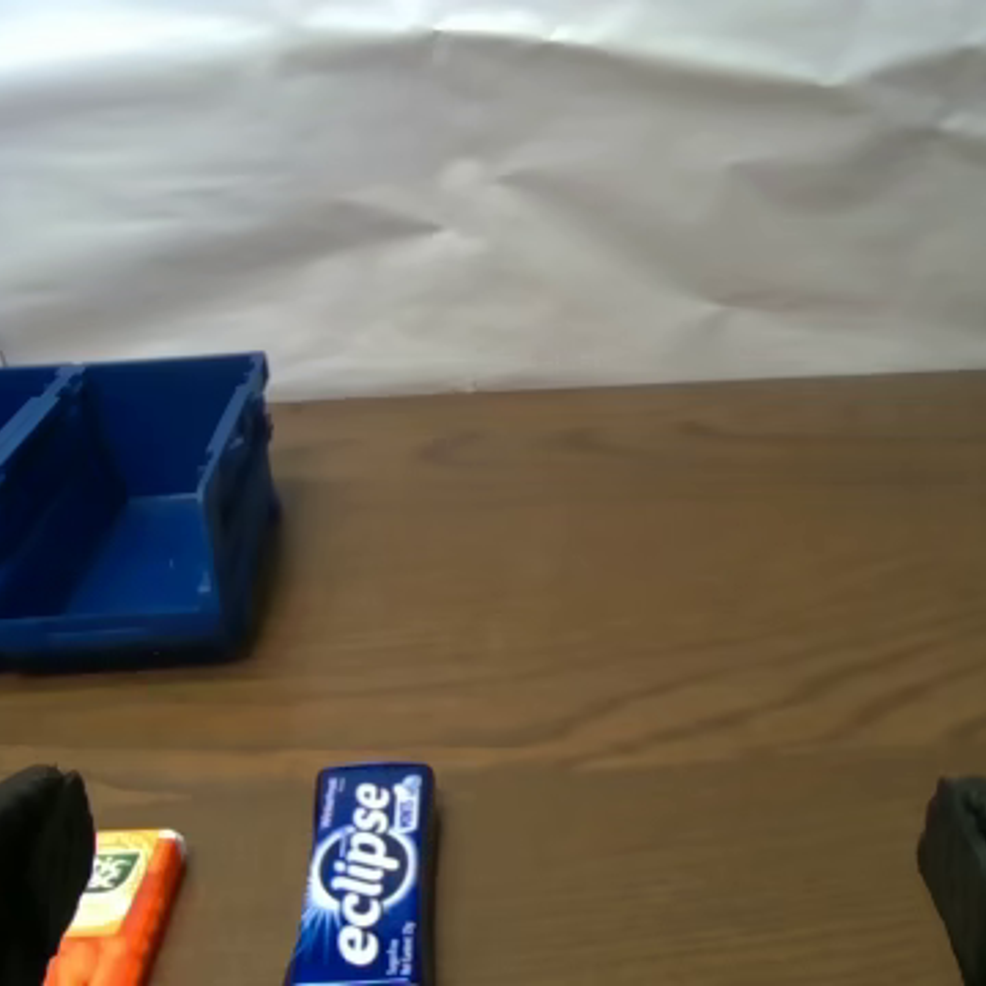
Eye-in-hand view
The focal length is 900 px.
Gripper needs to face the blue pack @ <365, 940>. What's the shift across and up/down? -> 42 millimetres left and 145 millimetres down should do it.
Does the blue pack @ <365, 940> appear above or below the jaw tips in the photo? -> The blue pack @ <365, 940> appears below the jaw tips in the photo.
